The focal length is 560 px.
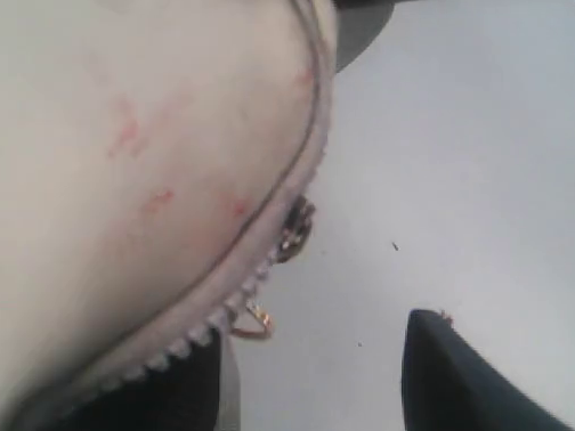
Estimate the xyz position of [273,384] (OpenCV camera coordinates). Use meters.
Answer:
(-0.005, 0.064, 0.215)

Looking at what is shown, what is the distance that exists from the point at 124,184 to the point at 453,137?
0.881ft

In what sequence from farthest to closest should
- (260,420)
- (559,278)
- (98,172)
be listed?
(559,278)
(260,420)
(98,172)

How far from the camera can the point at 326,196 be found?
10.23 inches

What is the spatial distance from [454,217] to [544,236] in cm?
6.2

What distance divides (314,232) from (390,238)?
41mm

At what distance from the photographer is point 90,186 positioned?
0.070m

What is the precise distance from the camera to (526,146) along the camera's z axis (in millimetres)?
336

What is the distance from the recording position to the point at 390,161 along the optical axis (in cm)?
28.5

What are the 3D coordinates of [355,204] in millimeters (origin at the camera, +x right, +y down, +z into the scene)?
(32, -5, 265)

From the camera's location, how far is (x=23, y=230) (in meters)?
0.065

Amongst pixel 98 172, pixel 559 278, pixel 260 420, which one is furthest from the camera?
pixel 559 278

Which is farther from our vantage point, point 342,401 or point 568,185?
point 568,185

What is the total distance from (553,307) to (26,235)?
0.285 metres

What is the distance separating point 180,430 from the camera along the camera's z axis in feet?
0.280

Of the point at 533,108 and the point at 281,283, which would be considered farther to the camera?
the point at 533,108

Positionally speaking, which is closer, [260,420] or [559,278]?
[260,420]

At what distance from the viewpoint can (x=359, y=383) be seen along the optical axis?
0.752ft

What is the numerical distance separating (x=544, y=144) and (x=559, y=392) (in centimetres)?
15.2

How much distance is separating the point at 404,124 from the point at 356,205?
0.211 feet

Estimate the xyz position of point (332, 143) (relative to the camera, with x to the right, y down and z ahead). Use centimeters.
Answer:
(2.2, -3.6, 27.4)

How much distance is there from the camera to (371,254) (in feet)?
0.842

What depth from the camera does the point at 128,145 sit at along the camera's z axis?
73 mm
